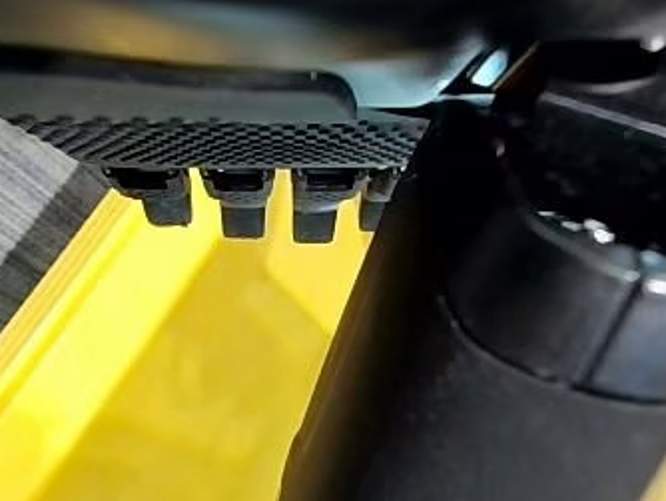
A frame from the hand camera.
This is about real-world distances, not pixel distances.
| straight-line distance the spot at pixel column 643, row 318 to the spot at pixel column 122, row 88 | 0.057m |
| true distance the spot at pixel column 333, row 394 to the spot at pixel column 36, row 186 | 0.643m |
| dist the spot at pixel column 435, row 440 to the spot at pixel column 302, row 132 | 0.048m |
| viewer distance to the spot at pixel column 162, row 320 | 0.539m |
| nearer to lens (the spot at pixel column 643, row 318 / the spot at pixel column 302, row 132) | the spot at pixel column 643, row 318 |
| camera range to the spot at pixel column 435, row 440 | 0.069m |
